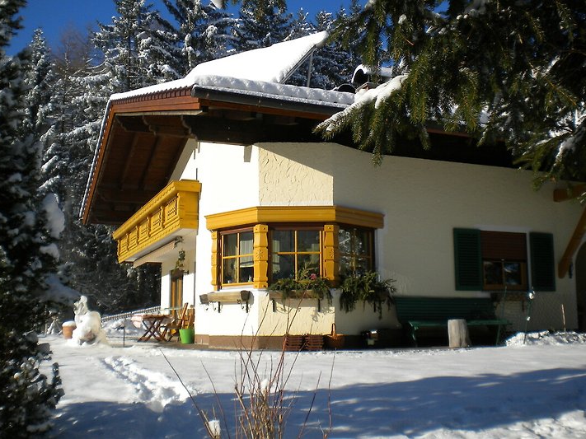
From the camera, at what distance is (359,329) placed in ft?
37.0

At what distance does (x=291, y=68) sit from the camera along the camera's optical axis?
1295 cm

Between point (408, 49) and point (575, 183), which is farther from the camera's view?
point (575, 183)

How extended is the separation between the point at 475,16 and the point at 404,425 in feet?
9.74

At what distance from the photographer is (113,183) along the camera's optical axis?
17.8 m

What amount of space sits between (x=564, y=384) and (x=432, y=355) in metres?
3.04

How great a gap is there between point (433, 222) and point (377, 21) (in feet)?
26.3

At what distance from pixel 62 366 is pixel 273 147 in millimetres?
4889

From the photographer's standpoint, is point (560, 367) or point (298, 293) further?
point (298, 293)

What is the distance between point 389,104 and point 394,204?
733cm

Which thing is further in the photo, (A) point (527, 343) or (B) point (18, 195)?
(A) point (527, 343)

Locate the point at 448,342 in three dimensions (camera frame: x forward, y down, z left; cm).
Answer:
(1186, 219, -278)

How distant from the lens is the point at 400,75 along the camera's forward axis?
4926 mm

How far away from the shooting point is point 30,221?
4253 millimetres

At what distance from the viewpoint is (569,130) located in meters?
5.80

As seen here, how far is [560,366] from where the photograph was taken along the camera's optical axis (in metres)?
7.89

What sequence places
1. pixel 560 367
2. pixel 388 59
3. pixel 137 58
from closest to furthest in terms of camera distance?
1. pixel 388 59
2. pixel 560 367
3. pixel 137 58

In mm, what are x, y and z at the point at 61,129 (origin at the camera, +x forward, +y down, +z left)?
(33676, -4540, 11704)

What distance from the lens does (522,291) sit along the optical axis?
1314cm

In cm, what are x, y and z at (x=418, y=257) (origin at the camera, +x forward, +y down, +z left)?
(1214, 69, -229)

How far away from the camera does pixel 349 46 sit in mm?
5072

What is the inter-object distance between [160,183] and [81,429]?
1405 centimetres

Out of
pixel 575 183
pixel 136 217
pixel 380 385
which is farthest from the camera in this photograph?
pixel 136 217
